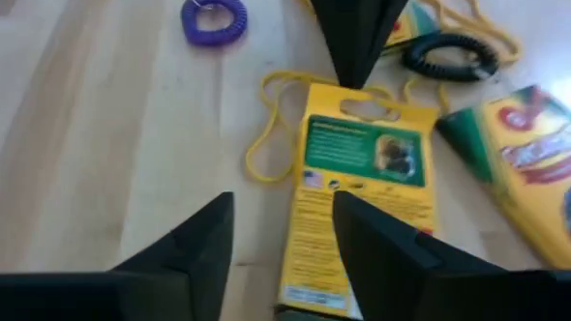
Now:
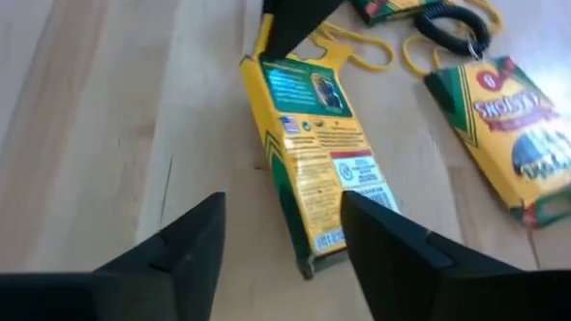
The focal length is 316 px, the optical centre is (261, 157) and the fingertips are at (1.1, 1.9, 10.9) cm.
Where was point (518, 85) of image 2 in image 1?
[553, 121]
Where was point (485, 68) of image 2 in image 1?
[507, 104]
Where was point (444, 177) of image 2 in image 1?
[478, 245]
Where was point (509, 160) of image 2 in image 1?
[559, 220]
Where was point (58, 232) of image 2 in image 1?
out of view
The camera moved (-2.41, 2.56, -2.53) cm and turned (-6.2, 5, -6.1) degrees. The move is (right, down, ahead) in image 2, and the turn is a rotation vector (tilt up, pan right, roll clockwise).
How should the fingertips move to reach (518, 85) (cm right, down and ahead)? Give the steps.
In image 1: (553, 121)
Lens distortion: small
With the camera's turn undone = (553, 121) rotated by (6.2, -5, 6.1) degrees = (512, 118)
Disparity in y = 118 - 85 = 33 px
Pixels from centre = 118 - 157 = -39 px
Depth = (focal length · move down - pixels from centre · move ahead) / disparity = (316 · 2.56 - (-39) · (-2.53)) / 33 = (808.96 - 98.67) / 33 = 710.29 / 33 = 21.5 cm
Right of the camera ≈ 17.8 cm
Down from the camera ≈ -5.0 cm
Offset = (right, down, depth) - fingertips = (17.8, -5.0, 21.5) - (1.1, 1.9, 10.9) = (16.7, -6.9, 10.6) cm
Between the fingers? no
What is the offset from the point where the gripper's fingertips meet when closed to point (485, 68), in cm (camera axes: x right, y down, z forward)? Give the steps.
In image 1: (507, 104)
Lens distortion: small
With the camera's turn undone = (507, 104) rotated by (6.2, -5, 6.1) degrees = (475, 97)
Disparity in y = 97 - 68 = 29 px
Pixels from centre = 97 - 157 = -60 px
Depth = (focal length · move down - pixels from centre · move ahead) / disparity = (316 · 2.56 - (-60) · (-2.53)) / 29 = (808.96 - 151.8) / 29 = 657.16 / 29 = 22.7 cm
Right of the camera ≈ 16.4 cm
Down from the camera ≈ -6.5 cm
Offset = (right, down, depth) - fingertips = (16.4, -6.5, 22.7) - (1.1, 1.9, 10.9) = (15.3, -8.4, 11.8) cm
Between the fingers? no
